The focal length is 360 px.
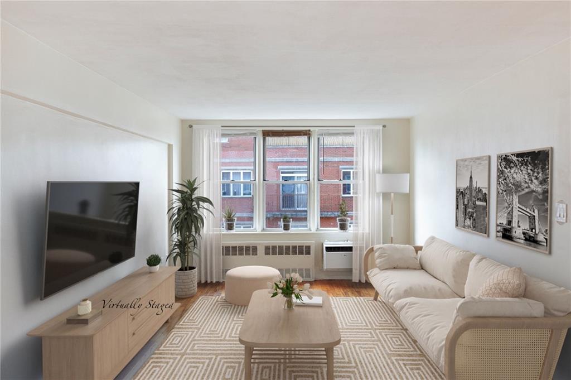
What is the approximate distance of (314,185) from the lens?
5930mm

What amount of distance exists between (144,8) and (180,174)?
390 cm

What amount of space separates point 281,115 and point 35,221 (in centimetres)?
352

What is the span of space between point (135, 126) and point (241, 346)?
2584mm

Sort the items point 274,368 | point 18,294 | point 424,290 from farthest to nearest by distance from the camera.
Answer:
point 424,290 → point 274,368 → point 18,294

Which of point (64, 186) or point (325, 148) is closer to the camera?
point (64, 186)

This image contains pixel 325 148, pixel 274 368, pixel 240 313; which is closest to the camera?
pixel 274 368

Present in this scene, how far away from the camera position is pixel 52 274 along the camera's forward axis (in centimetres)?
260

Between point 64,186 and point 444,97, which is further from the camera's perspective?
point 444,97

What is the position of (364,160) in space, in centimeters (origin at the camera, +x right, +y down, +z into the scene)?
(125, -47, 571)

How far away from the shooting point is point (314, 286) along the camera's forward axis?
5438mm

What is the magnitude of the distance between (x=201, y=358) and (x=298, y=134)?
3.69 m

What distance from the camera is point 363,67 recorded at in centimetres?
310

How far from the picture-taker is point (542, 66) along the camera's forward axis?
277 cm

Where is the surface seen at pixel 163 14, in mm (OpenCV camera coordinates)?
(-714, -1026, 2117)

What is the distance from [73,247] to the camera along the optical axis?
2.81m

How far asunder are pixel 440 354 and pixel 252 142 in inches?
169

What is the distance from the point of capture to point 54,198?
259 cm

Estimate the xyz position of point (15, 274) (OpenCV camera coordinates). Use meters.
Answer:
(-1.77, 0.56, 2.37)

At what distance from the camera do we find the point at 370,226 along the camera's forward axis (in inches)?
224

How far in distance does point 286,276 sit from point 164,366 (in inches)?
50.6

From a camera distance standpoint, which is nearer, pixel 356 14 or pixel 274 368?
pixel 356 14

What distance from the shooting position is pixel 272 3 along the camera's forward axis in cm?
198
